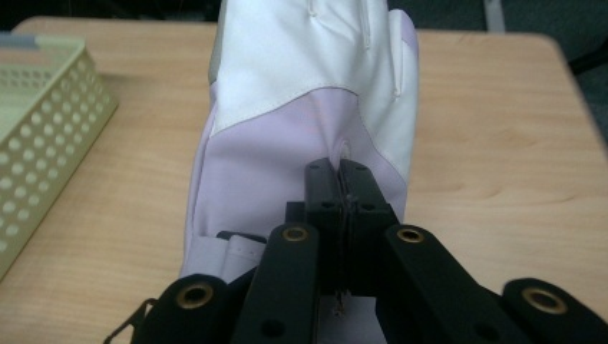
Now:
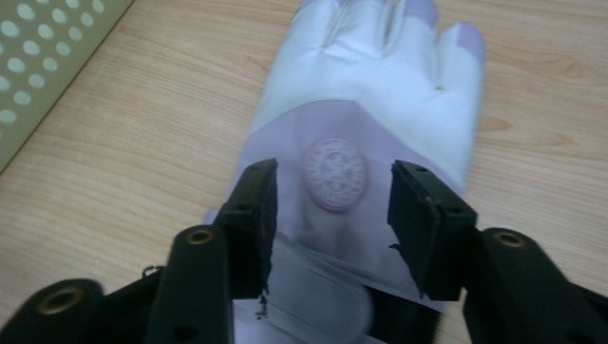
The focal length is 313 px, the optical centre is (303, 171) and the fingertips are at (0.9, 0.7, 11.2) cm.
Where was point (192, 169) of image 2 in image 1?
[157, 245]
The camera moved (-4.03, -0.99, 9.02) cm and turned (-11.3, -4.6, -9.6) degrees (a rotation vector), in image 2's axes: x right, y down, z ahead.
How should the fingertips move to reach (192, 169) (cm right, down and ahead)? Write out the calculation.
Same point in image 1: (157, 245)
Lens distortion: small
Corrected for the turn = (157, 245) rotated by (11.3, 4.6, 9.6) degrees = (184, 159)
Disparity in y = 159 − 169 = -10 px
Pixels from centre = 159 − 171 = -12 px
Depth = (focal length × move down − pixels from centre × move ahead) / disparity = (313 × (-0.99) − (-12) × 9.02) / (-10) = (-309.87 − (-108.24)) / (-10) = -201.63 / (-10) = 20.2 cm
Right of the camera = (x − centre x) × depth / focal length = (192 − 303) × 20.2 / 313 = -7.2 cm
Down from the camera = (y − centre y) × depth / focal length = (169 − 171) × 20.2 / 313 = -0.1 cm
From the fingertips = (right, down, depth) − fingertips = (-7.2, -0.1, 20.2) − (0.9, 0.7, 11.2) = (-8.1, -0.8, 9.0) cm
Is that point where the fingertips would close? no
